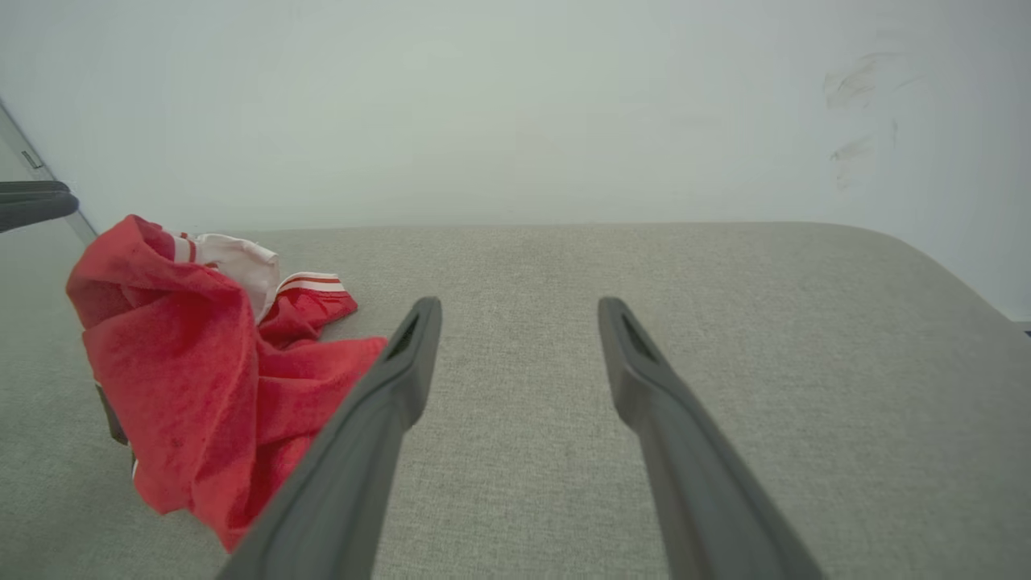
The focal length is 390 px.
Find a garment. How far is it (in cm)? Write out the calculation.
Position in the image: (227, 387)
Endpoints: (129, 440), (270, 251)
Apparent span = sqrt((270 - 129)^2 + (440 - 251)^2) = 236 px
Physical span: about 12.2 cm
Depth = focal length * physical span / apparent span = 390 * 12.2 / 236 = 20.2 cm
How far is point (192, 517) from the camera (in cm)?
20.6
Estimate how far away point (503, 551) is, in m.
0.181
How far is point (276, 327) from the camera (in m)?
0.279
